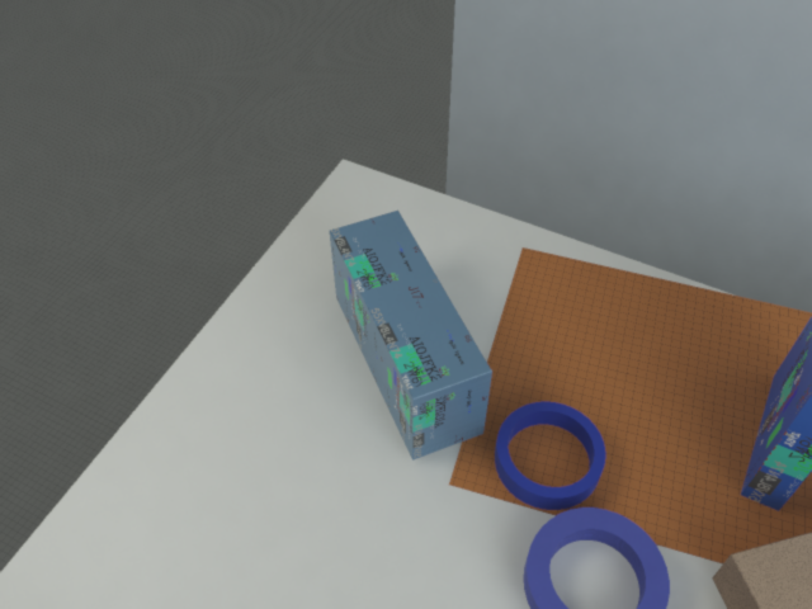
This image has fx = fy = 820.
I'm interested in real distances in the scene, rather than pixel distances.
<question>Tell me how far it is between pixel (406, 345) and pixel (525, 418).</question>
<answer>5 inches.</answer>
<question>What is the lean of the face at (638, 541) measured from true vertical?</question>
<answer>89 deg.</answer>
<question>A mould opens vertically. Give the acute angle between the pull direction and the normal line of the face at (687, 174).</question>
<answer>90 deg.</answer>
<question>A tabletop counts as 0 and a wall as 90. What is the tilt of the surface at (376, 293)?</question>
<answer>0 deg.</answer>
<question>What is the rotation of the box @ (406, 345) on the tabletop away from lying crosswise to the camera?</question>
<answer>67 deg.</answer>
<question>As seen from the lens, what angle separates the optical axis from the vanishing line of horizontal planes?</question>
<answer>51 deg.</answer>
